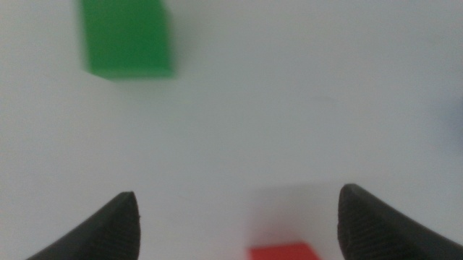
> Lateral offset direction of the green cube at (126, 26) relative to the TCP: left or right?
For the green cube at (126, 26), it's left.
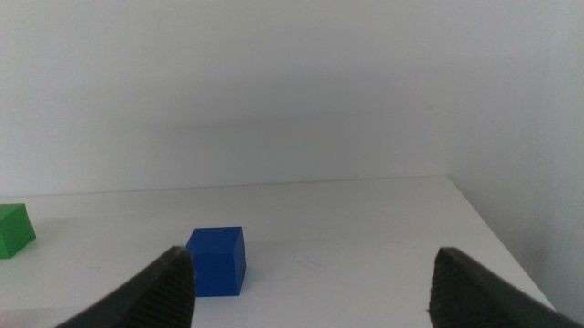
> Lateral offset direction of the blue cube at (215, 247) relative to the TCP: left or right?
For the blue cube at (215, 247), it's left.
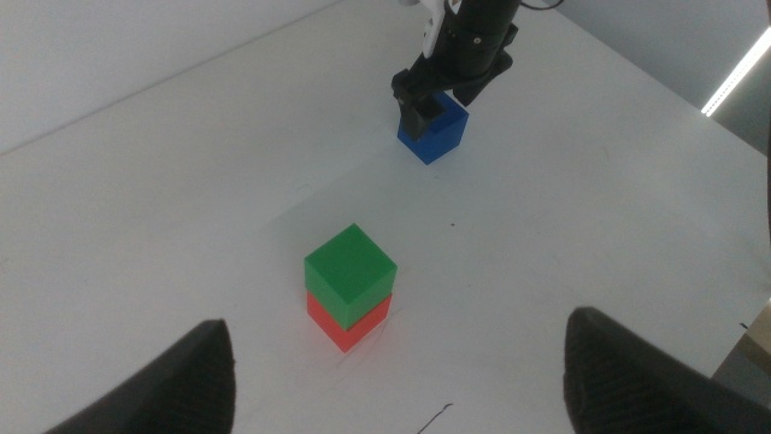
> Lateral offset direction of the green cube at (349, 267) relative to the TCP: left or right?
For the green cube at (349, 267), it's left.
